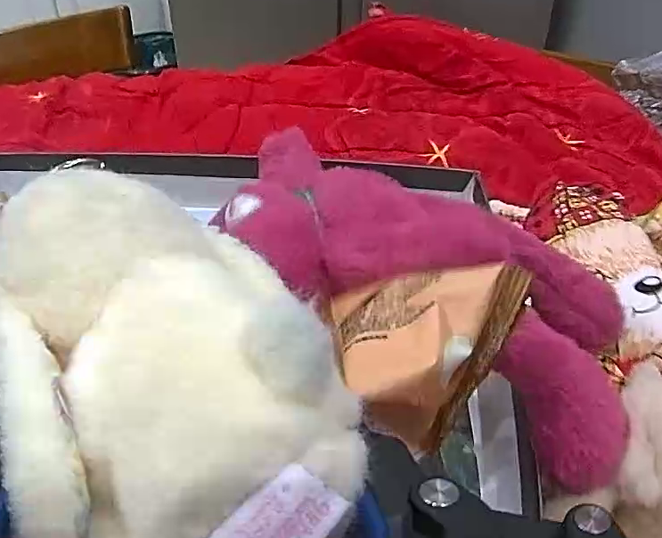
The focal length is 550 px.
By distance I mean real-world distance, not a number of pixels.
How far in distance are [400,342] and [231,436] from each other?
0.048 m

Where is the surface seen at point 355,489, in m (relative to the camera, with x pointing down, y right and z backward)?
(0.034, 0.005, -0.081)

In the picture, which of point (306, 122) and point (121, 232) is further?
point (306, 122)

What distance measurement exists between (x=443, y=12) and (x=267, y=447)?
4.071 feet

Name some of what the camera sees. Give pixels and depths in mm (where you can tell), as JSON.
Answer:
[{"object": "magenta plush", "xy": [417, 239]}, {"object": "cream plush toy", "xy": [167, 380], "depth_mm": 78}]

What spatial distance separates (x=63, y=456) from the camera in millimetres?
72

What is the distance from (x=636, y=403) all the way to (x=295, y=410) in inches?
6.80

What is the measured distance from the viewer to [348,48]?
45.1cm

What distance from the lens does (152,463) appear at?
7.2 cm

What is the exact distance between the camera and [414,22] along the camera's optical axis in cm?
43.9

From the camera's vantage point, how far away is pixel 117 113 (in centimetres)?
39.0

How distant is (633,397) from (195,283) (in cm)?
18.2

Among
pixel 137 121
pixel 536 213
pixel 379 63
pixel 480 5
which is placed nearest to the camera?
pixel 536 213

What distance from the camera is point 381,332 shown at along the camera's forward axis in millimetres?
115

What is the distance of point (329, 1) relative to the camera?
1121 millimetres

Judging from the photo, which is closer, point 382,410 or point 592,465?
point 382,410

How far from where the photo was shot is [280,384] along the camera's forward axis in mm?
78

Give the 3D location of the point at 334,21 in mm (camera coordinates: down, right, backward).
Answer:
(-554, 31, -1159)
